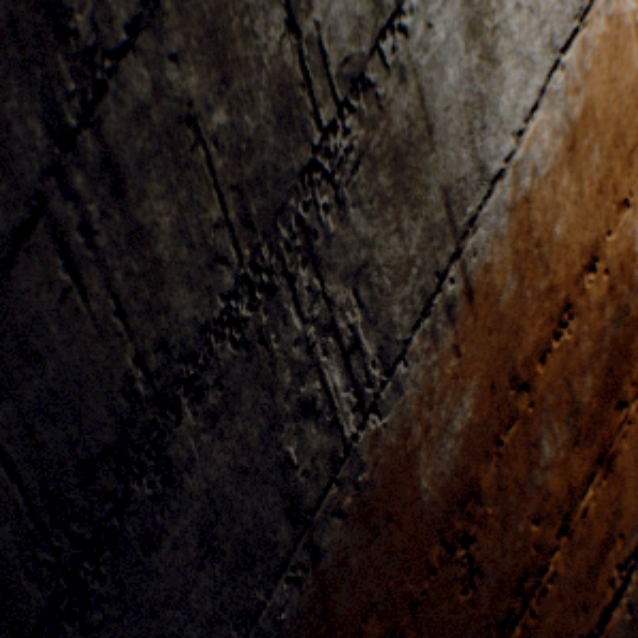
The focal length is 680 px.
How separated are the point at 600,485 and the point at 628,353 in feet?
0.84

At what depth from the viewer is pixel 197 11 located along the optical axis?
0.80 metres

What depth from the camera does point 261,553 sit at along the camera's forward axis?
948mm

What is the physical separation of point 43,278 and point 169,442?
0.85ft

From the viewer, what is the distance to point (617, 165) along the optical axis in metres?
1.23

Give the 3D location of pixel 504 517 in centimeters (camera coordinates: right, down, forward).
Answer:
(32, 35, 120)

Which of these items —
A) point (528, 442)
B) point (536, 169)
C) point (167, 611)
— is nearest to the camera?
point (167, 611)

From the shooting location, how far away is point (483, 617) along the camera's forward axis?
1.21m

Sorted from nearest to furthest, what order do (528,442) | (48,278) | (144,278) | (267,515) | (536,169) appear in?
(48,278) < (144,278) < (267,515) < (536,169) < (528,442)

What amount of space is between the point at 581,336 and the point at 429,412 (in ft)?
1.13

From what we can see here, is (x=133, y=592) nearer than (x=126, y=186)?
No

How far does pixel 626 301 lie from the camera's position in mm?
1292

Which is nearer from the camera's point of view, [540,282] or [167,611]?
[167,611]

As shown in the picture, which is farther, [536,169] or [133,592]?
[536,169]

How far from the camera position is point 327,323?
0.96 metres

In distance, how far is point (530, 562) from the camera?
1255 mm

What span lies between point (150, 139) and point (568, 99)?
0.69 m

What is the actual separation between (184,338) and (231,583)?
14.2 inches

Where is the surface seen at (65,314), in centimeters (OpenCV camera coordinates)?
(-29, 0, 76)

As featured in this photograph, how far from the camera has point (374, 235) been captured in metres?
0.99

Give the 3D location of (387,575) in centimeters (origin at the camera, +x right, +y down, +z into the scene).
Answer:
(11, 42, 108)

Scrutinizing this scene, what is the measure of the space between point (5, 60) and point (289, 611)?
804 mm

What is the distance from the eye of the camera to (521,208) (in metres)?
1.13
